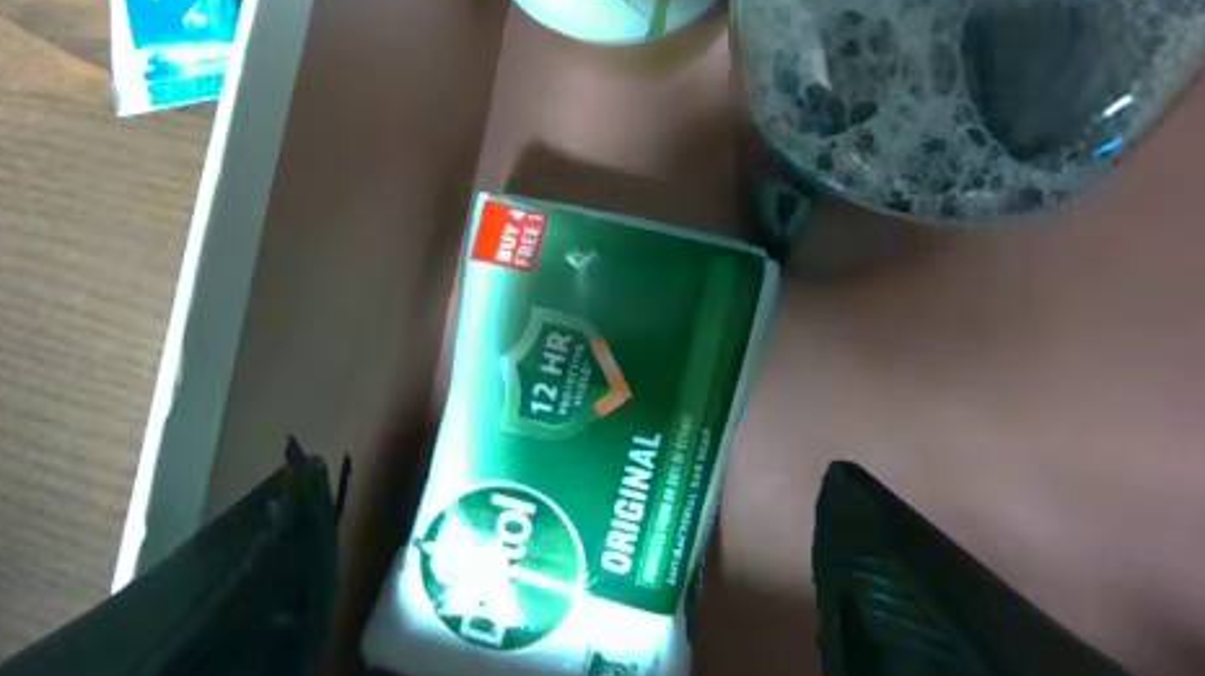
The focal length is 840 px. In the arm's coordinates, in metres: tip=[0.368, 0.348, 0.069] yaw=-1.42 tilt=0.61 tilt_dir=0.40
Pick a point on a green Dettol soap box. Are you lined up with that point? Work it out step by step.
Green Dettol soap box: pixel (615, 306)
Spot straight below the gripper: (620, 476)
Gap right in the image ≈ -0.001 m
Gap up in the image ≈ 0.027 m
Image right, in the arm's axes = (cos(yaw), sin(yaw)) = (cos(-1.42), sin(-1.42)) = (0.150, -0.989)
Image up, in the arm's axes = (-sin(yaw), cos(yaw)) = (0.989, 0.150)
Move = gap right · image right + gap up · image up = -0.001 · (0.150, -0.989) + 0.027 · (0.989, 0.150) = (0.027, 0.005) m
New position = tip + move = (0.368, 0.348) + (0.027, 0.005) = (0.395, 0.353) m
Distance to move = √(0.027² + 0.005²) = 0.027 m
Lined up (within 0.02 m)? 0.027 ≥ 0.02, so no
